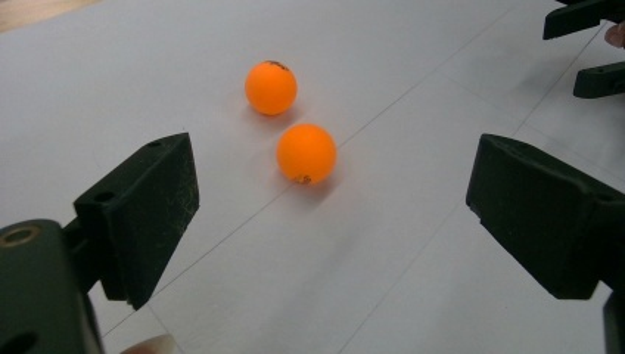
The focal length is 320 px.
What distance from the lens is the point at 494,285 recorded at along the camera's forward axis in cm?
19.5

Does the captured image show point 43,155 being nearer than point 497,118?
Yes

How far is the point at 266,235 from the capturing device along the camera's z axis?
0.660 feet

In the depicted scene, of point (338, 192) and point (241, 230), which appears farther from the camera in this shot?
point (338, 192)

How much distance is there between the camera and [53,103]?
24.8 cm

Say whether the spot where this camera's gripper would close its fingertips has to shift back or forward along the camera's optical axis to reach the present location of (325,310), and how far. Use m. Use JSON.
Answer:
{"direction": "forward", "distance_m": 0.071}

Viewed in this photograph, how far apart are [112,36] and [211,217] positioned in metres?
0.224

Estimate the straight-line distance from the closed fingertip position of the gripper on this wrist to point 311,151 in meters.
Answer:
0.090

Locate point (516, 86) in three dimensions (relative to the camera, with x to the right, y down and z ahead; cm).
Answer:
(19.8, -8.8, 30.8)

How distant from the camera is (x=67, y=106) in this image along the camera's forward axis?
0.248 m

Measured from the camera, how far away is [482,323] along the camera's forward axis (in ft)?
0.597

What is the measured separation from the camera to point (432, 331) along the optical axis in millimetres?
177

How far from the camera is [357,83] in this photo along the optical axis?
0.289 metres

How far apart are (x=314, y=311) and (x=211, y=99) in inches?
7.24

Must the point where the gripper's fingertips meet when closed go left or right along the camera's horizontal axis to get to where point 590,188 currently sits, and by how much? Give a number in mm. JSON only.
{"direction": "right", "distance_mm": 51}

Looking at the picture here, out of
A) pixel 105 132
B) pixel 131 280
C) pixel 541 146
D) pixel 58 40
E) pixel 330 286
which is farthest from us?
pixel 58 40

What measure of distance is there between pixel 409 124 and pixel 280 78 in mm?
112

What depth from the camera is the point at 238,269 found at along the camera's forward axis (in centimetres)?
18.8

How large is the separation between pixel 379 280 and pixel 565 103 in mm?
261

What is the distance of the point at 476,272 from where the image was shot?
0.199 meters

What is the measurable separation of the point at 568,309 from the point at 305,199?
0.567ft

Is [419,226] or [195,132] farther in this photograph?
[195,132]

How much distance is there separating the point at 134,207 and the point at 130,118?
21.2 cm

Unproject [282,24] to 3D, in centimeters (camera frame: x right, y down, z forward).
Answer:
(-3.1, -15.9, 33.1)

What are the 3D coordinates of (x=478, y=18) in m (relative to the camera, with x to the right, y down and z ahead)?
(0.195, -0.187, 0.373)

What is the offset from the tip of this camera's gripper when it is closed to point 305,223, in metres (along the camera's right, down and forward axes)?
(-0.009, 0.035, 0.100)

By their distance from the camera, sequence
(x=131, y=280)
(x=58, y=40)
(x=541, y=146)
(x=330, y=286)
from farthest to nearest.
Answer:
(x=58, y=40), (x=541, y=146), (x=330, y=286), (x=131, y=280)
